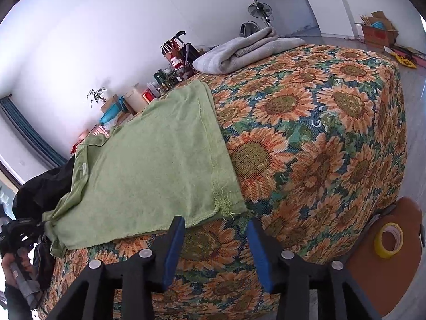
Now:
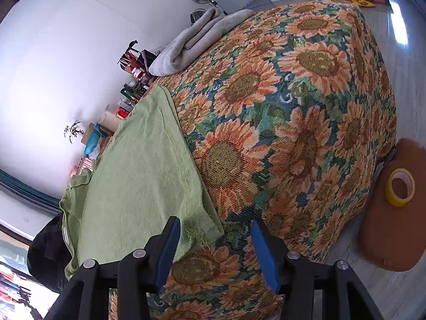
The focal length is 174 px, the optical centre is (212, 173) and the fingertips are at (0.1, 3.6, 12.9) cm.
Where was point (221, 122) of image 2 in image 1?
[257, 126]
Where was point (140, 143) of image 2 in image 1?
[171, 123]
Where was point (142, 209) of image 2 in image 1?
[163, 178]
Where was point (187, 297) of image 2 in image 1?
[176, 272]
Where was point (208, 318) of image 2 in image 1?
[183, 303]
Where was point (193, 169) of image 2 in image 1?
[226, 154]
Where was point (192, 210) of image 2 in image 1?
[226, 182]
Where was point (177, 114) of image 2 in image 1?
[216, 109]
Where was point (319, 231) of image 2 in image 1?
[308, 251]
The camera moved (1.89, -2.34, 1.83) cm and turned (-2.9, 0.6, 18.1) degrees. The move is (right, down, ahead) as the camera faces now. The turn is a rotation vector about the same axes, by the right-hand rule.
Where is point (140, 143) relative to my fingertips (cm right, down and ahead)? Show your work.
Same point in image 1: (171, 123)
Lens distortion: too large to triangulate
Depth by eye ≈ 27.1 cm
Right of the camera ≈ -12.1 cm
Down from the camera ≈ -5.0 cm
From the fingertips = (right, down, depth) − fingertips = (-12.1, -5.0, 27.1) − (0.1, 3.6, 12.9) = (-12.2, -8.6, 14.2) cm
Is that point where the fingertips would close? no
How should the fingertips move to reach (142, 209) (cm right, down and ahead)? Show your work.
Same point in image 1: (163, 178)
Lens distortion: small
Corrected for the turn = (163, 178) rotated by (2.9, -0.6, -18.1) degrees = (164, 185)
Parallax in y = 185 − 209 = -24 px
Pixels from centre = 185 − 173 = 12 px
Depth = (focal length × move down − pixels from centre × move ahead) ÷ parallax = (174 × (-2.34) − 12 × 1.83) ÷ (-24) = (-407.16 − 21.96) ÷ (-24) = -429.12 ÷ (-24) = 17.9 cm
Right of the camera ≈ -7.9 cm
Down from the camera ≈ 4.0 cm
From the fingertips = (right, down, depth) − fingertips = (-7.9, 4.0, 17.9) − (0.1, 3.6, 12.9) = (-8.0, 0.4, 5.0) cm
Is that point where the fingertips would close? no
